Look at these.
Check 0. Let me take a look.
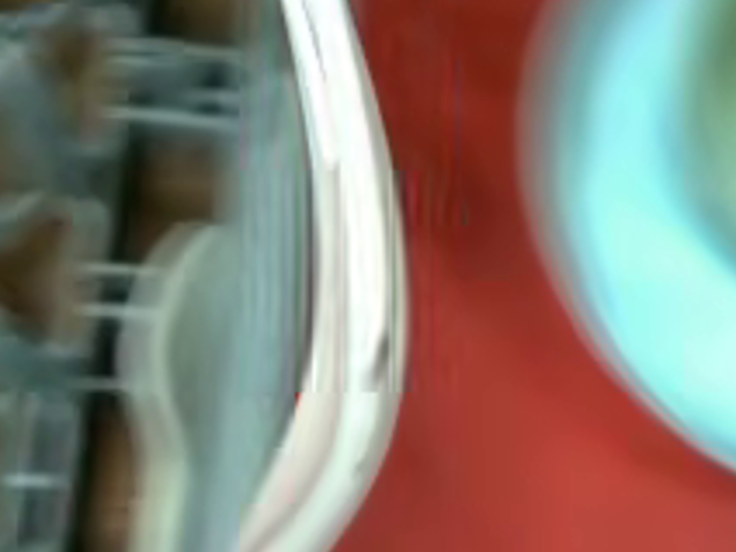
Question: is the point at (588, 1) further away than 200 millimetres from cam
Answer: Yes

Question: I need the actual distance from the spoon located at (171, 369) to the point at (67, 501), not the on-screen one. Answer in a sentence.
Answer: The actual distance between the spoon located at (171, 369) and the point at (67, 501) is close to 45 millimetres.

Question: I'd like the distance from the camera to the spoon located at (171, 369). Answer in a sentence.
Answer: Relative to the camera, the spoon located at (171, 369) sits at a depth of 263 millimetres.

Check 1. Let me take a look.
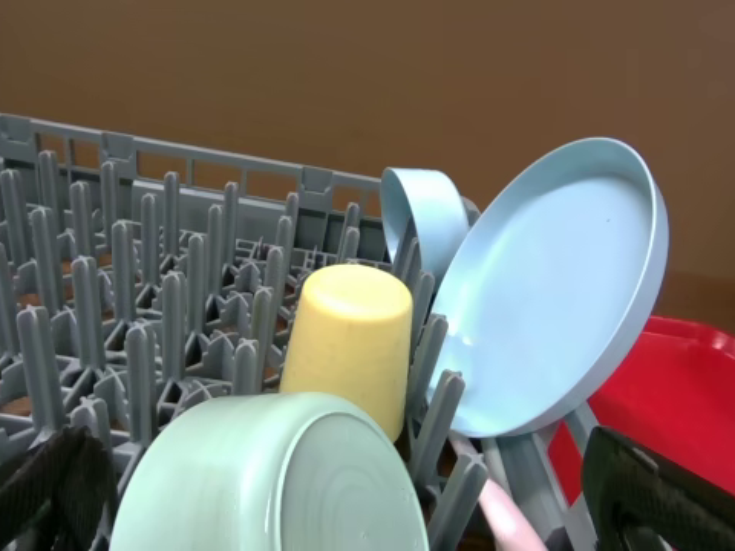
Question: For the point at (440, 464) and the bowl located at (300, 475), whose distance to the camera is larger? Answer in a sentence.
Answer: Comparing how far the point at (440, 464) and the bowl located at (300, 475) are from the camera, the farther is the point at (440, 464).

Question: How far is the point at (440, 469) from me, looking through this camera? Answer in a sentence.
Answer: The point at (440, 469) lies at roughly 294 millimetres from the camera.

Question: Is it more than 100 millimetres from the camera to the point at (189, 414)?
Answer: Yes

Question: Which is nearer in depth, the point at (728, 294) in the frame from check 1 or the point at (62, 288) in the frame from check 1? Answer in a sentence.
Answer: Depth-wise, of the point at (728, 294) in the frame from check 1 and the point at (62, 288) in the frame from check 1, the nearer is the point at (62, 288) in the frame from check 1.

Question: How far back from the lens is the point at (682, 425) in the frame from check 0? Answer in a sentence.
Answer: In camera coordinates, the point at (682, 425) in the frame from check 0 has a depth of 294 millimetres.

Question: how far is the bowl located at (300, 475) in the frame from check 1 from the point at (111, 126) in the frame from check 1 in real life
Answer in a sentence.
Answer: From the point at (111, 126) in the frame from check 1 to the bowl located at (300, 475) in the frame from check 1 it is 548 millimetres.

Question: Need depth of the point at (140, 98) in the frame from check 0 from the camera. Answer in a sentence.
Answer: Looking through the camera, the point at (140, 98) in the frame from check 0 is about 297 millimetres away.

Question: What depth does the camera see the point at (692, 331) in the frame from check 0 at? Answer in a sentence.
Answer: The distance from the camera to the point at (692, 331) in the frame from check 0 is 307 millimetres.

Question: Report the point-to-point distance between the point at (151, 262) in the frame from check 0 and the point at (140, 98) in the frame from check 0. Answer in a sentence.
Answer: The distance from the point at (151, 262) in the frame from check 0 to the point at (140, 98) in the frame from check 0 is 43 millimetres.

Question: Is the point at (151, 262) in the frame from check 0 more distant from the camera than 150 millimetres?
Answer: Yes

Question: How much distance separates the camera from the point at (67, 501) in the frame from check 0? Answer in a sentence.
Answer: The distance from the camera to the point at (67, 501) in the frame from check 0 is 271 millimetres.

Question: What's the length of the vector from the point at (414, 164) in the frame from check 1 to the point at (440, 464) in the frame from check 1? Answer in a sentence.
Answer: The distance separating the point at (414, 164) in the frame from check 1 and the point at (440, 464) in the frame from check 1 is roughly 395 millimetres.

